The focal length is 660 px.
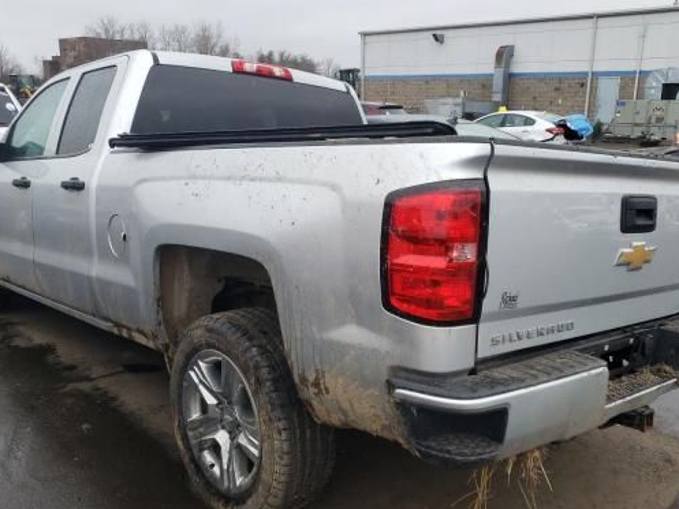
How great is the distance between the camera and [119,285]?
3320 mm

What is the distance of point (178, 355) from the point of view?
2868mm

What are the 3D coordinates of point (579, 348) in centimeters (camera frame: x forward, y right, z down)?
(235, 87, 34)

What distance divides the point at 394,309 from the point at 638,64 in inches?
1189

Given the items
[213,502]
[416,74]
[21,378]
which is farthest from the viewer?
[416,74]

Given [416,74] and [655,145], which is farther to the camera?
[416,74]

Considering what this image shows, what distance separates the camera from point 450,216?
1.92 m

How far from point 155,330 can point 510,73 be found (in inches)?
1250

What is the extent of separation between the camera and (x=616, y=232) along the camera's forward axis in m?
2.37

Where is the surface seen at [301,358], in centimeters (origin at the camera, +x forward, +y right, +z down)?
(227, -13, 36)

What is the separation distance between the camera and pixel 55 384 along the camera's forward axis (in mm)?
4154

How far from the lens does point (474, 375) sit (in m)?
2.01

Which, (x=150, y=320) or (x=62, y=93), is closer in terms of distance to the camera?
(x=150, y=320)

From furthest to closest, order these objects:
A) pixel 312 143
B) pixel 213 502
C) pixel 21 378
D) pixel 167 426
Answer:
1. pixel 21 378
2. pixel 167 426
3. pixel 213 502
4. pixel 312 143

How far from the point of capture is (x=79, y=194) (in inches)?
140

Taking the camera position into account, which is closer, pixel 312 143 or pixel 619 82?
pixel 312 143

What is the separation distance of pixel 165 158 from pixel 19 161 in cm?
191

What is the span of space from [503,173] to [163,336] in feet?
6.20

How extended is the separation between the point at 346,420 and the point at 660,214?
1.47 meters

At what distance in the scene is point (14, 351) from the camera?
15.5ft

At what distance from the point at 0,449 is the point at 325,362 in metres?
2.09

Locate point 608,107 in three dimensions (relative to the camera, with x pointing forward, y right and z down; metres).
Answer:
(29.27, 12.02, -6.59)

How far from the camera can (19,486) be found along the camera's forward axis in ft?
9.82
